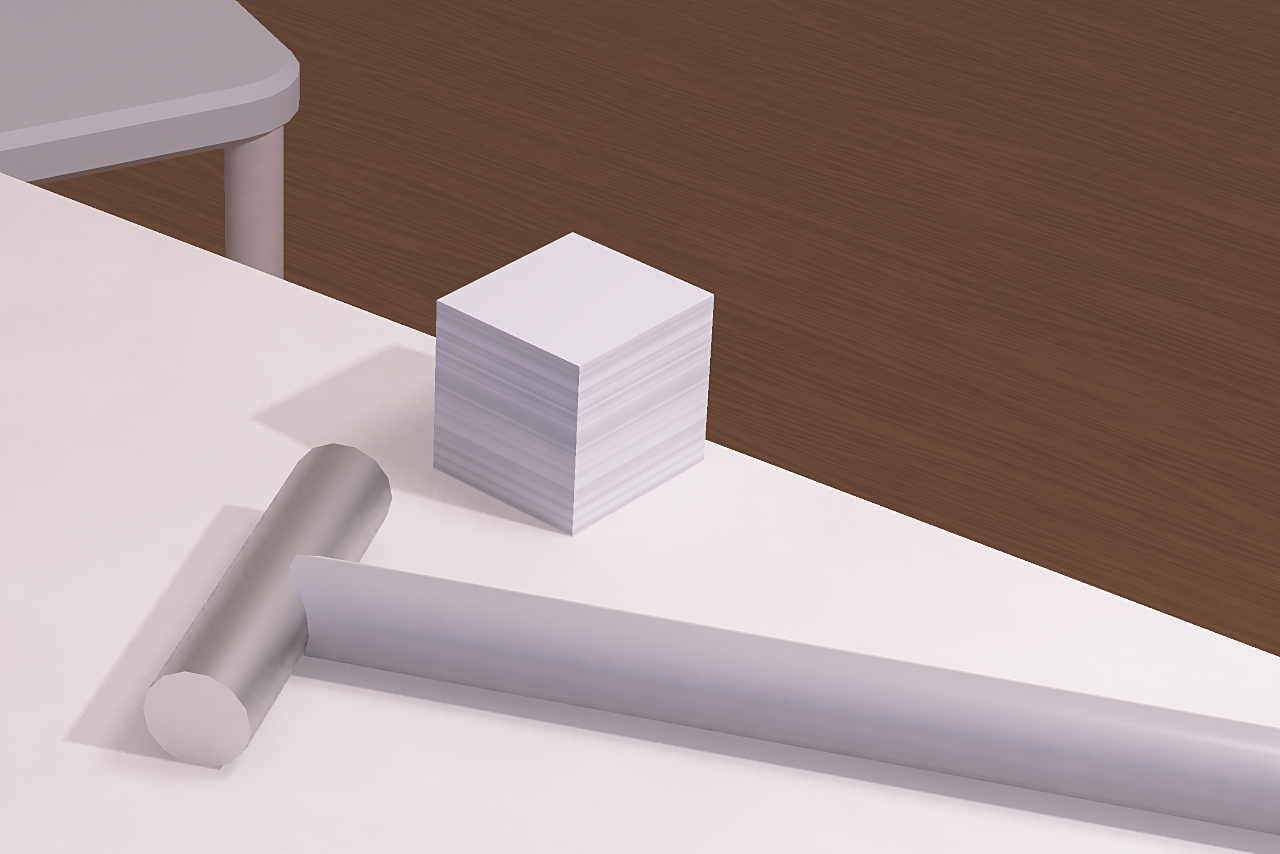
Out of the block seen at [571, 382] and the spot at [941, 129], closest to the camera is the block seen at [571, 382].
In this image, the depth of the hammer seen at [662, 672] is roughly 0.94 meters.
The camera is separated from the spot at [1216, 620] by 2.31 meters.
In camera coordinates, the spot at [368, 299] has a depth of 2.60 meters.
